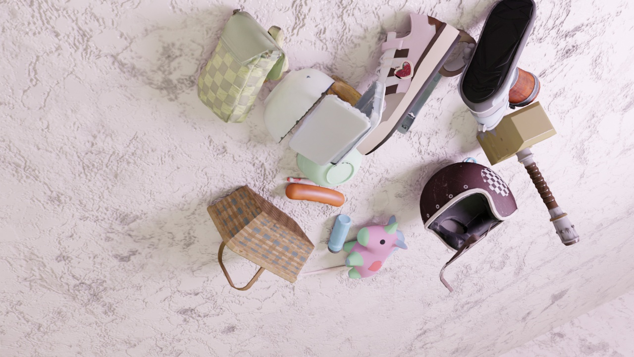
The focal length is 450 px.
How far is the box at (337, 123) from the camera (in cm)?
84.6
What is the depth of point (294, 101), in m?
0.79
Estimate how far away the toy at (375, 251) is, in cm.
128.2
